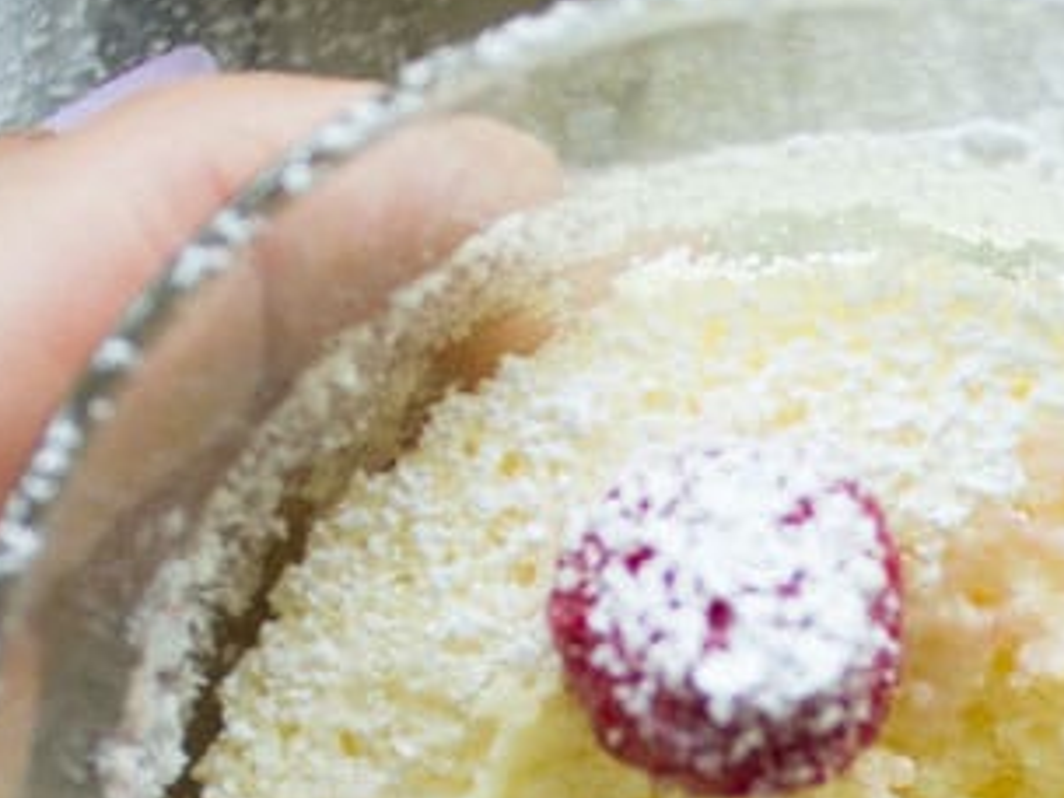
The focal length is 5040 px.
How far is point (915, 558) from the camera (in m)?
0.25
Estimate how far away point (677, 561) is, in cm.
23.9
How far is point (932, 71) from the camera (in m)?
0.26
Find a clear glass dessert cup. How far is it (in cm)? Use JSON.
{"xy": [796, 173], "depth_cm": 26.3}
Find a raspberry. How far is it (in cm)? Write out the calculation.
Position in the image: (729, 617)
Edges: (631, 460), (831, 778)
Size in the image = sqrt((831 - 631)**2 + (778 - 460)**2) = 376 px
Physical size ~ 1.8 cm
Distance from the camera = focal length * physical size / size in the image = 5040 * 1.8 / 376 = 24.1 cm
